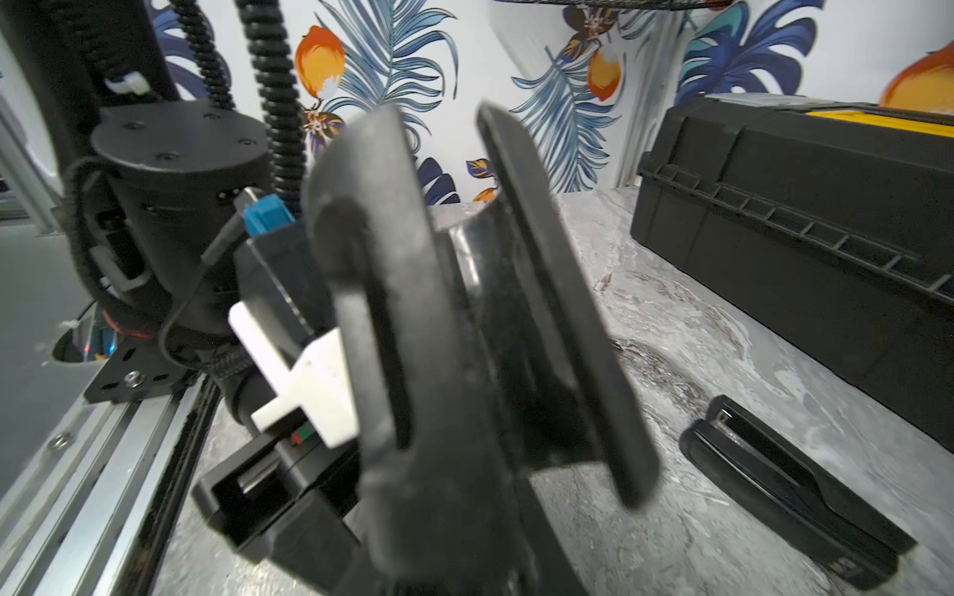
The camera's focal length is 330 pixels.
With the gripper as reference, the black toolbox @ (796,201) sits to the right.
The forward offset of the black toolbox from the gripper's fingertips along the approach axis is 256 millimeters.
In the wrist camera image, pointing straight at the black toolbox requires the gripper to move up.
